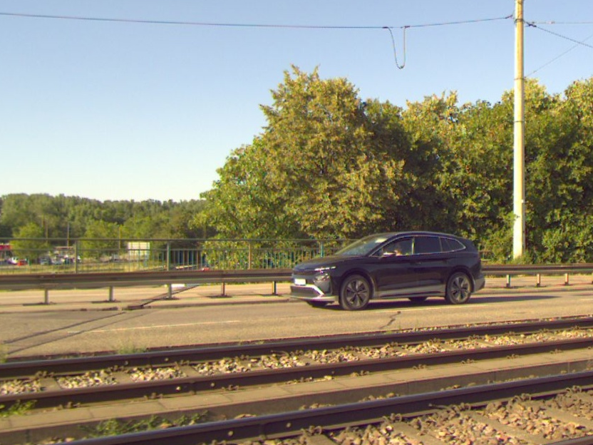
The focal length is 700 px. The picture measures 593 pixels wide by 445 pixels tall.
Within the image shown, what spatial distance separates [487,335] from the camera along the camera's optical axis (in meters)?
8.91

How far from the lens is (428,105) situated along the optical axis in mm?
36405

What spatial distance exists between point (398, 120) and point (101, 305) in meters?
16.6

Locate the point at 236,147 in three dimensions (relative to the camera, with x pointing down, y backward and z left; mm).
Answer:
(-2925, -29111, 2387)

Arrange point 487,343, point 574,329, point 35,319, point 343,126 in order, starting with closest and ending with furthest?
1. point 487,343
2. point 574,329
3. point 35,319
4. point 343,126

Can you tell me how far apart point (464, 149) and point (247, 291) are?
14.1 meters

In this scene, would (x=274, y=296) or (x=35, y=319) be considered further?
(x=274, y=296)

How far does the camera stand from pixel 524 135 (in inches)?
1168

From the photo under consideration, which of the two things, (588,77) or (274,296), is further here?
(588,77)

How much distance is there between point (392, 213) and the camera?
2991cm

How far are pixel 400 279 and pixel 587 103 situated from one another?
72.2ft

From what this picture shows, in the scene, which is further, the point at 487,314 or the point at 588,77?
the point at 588,77

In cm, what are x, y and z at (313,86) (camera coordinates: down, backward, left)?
(-490, -2644, -67)

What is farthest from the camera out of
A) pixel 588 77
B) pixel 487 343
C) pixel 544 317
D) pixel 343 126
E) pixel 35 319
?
pixel 588 77

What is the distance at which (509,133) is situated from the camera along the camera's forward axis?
27.3 metres

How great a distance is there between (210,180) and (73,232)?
8275 mm

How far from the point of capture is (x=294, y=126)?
26.5 meters

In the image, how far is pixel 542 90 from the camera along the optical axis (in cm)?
3724

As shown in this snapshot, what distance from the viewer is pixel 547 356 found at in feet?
22.5

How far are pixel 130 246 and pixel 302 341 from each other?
12.6m

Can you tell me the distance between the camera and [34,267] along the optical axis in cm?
1890

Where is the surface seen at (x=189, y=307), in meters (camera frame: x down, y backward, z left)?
(1.60, -14.07, 2.06)

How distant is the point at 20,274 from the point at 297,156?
42.2ft
